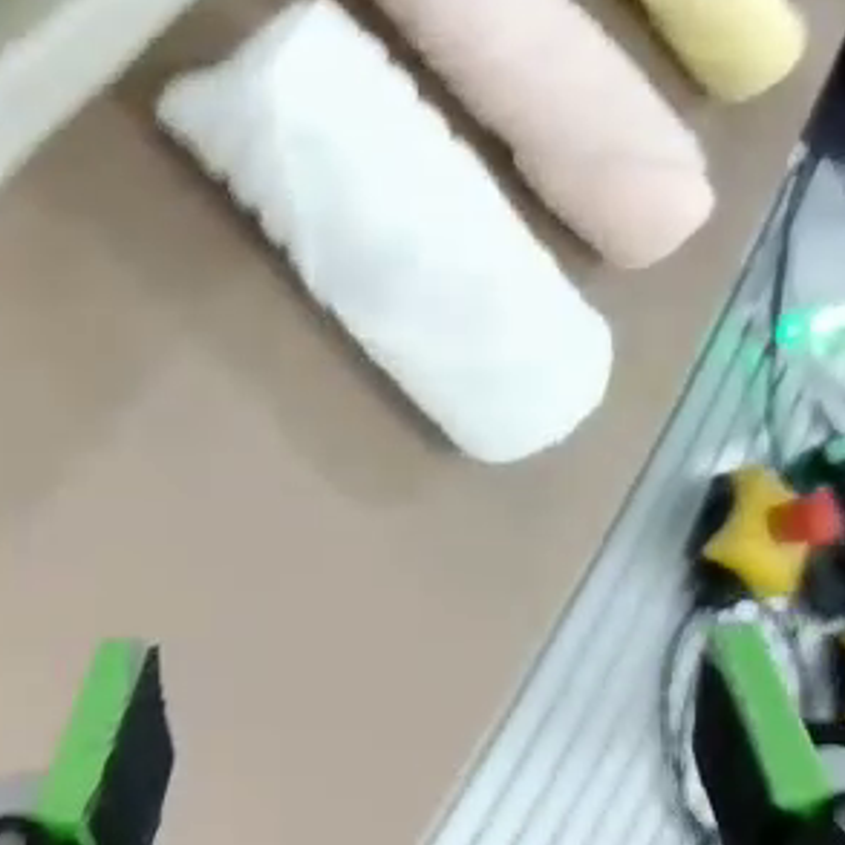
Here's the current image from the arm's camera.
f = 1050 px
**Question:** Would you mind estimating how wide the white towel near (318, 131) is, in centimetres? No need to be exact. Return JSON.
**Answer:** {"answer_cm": 8}

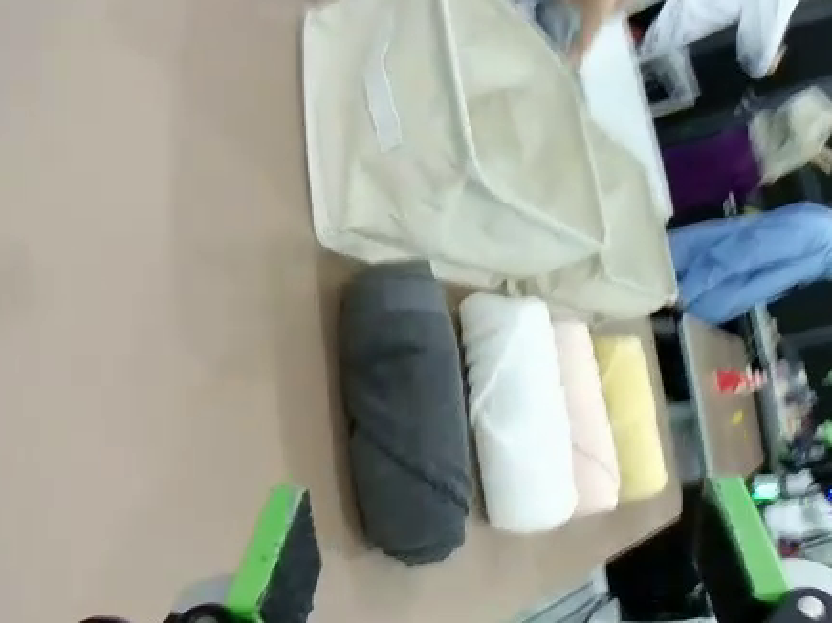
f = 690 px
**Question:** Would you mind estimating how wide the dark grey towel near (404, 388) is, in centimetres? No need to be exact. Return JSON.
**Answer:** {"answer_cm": 8}

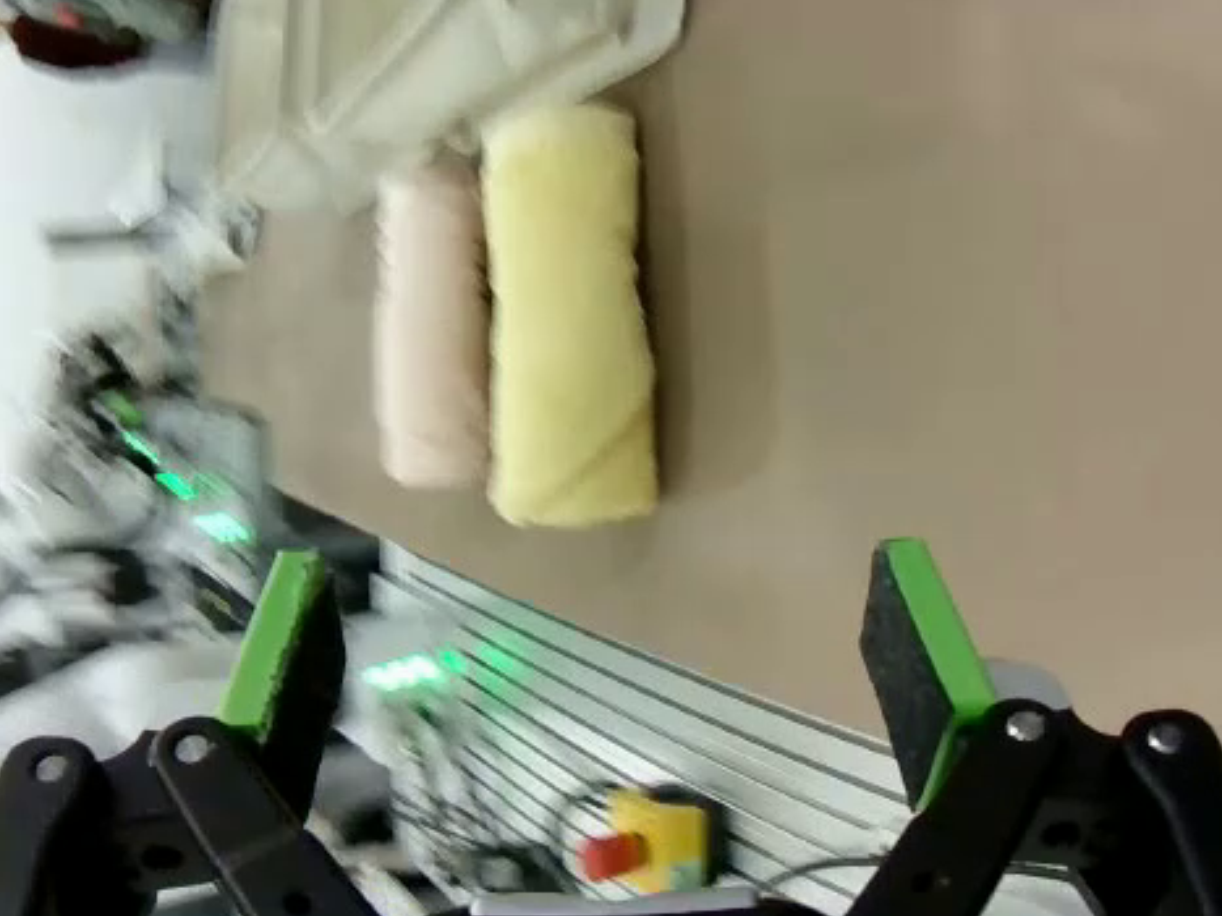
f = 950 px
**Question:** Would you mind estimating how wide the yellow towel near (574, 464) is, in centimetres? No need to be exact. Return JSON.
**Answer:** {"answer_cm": 7}

